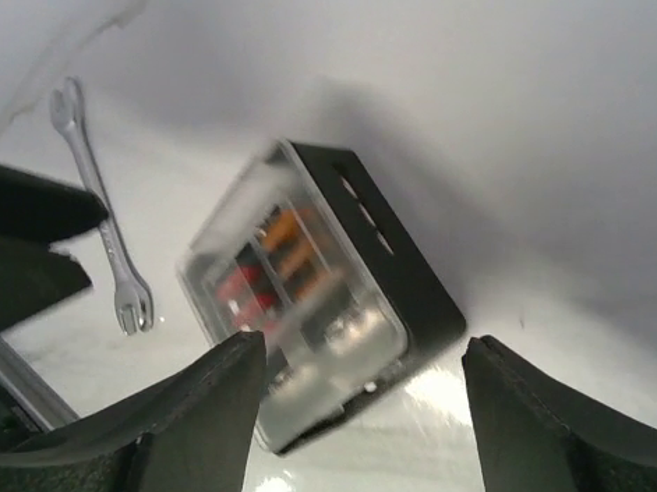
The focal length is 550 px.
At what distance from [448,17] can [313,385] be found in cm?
13.4

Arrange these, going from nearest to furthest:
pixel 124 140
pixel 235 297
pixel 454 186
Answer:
pixel 454 186
pixel 235 297
pixel 124 140

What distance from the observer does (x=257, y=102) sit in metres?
0.252

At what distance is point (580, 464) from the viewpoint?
0.070 metres

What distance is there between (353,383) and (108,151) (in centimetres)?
23.7

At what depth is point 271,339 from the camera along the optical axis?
0.664ft

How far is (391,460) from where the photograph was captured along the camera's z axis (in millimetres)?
213

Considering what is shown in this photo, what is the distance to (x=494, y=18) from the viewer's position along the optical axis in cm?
17.9

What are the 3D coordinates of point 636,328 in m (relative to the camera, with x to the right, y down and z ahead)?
(0.093, 0.025, 0.159)

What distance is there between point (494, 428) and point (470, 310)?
7.8 centimetres

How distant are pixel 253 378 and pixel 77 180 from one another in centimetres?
28.2

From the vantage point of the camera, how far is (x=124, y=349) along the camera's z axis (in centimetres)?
35.2

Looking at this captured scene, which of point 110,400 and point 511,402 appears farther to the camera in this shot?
point 110,400

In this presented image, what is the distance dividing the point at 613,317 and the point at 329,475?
13.9 centimetres

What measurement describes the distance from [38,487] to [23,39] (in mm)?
439

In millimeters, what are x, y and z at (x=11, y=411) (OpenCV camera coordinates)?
(-257, 136, 463)

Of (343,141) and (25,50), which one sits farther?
(25,50)

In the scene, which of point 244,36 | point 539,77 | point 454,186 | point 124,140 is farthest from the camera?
point 124,140

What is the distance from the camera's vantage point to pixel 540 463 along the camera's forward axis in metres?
0.086

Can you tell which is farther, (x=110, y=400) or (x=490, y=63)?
(x=110, y=400)

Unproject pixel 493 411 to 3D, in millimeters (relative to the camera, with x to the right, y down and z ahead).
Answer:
(36, 37, 118)

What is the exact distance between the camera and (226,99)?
26.6 cm

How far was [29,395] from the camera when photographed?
45.6 centimetres
